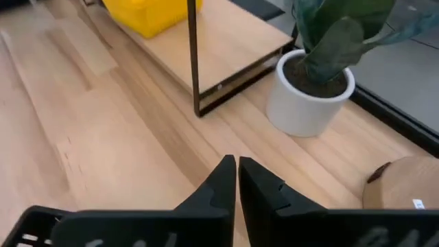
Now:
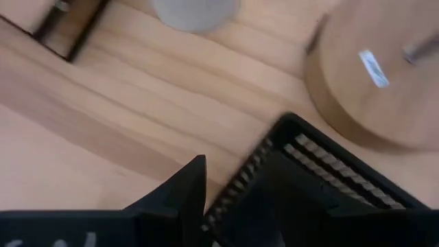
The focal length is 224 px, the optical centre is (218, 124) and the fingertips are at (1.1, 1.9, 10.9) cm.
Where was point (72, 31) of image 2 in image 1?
[212, 100]
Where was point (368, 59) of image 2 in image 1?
[418, 204]
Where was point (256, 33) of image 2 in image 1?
[331, 152]
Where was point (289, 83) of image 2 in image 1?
[349, 197]
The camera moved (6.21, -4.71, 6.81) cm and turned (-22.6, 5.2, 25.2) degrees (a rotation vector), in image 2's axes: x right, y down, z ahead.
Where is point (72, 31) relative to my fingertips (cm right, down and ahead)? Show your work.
Match in image 1: (212, 100)
Lens distortion: small
Without the rotation = (212, 100) rotated by (22.6, -5.2, -25.2) degrees = (158, 15)
Shift in x = 158 - 72 = 86 px
Pixels from centre = 158 - 218 = -60 px
Depth = (focal length * move right - pixels from centre * move ahead) / shift = (224 * 6.21 - (-60) * 6.81) / 86 = (1391.04 - (-408.6)) / 86 = 1799.64 / 86 = 20.9 cm
Right of the camera ≈ -13.9 cm
Down from the camera ≈ -8.8 cm
From the fingertips = (right, down, depth) - fingertips = (-13.9, -8.8, 20.9) - (1.1, 1.9, 10.9) = (-15.0, -10.7, 10.0) cm
Would the fingertips close on that exact spot? no
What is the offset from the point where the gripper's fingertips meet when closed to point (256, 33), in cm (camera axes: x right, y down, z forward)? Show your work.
Match in image 1: (331, 152)
Lens distortion: small
Without the rotation = (331, 152) rotated by (22.6, -5.2, -25.2) degrees = (295, 16)
Shift in x = 295 - 256 = 39 px
Pixels from centre = 295 - 218 = 77 px
Depth = (focal length * move right - pixels from centre * move ahead) / shift = (224 * 6.21 - 77 * 6.81) / 39 = (1391.04 - 524.37) / 39 = 866.67 / 39 = 22.2 cm
Right of the camera = (x - centre x) * depth / focal length = (256 - 218) * 22.2 / 224 = 3.8 cm
Down from the camera = (y - centre y) * depth / focal length = (33 - 124) * 22.2 / 224 = -9.0 cm
From the fingertips = (right, down, depth) - fingertips = (3.8, -9.0, 22.2) - (1.1, 1.9, 10.9) = (2.7, -10.9, 11.3) cm
Would the fingertips close on that exact spot? no
